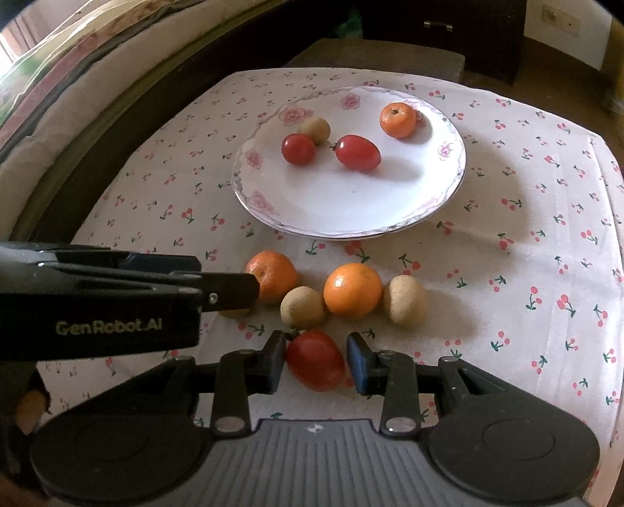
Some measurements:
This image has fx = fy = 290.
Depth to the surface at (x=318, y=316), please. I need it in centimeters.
17.2 cm.
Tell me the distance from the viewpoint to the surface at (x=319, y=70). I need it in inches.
13.4 in.
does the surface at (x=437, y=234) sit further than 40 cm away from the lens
No.
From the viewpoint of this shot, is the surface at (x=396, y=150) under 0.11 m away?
No.
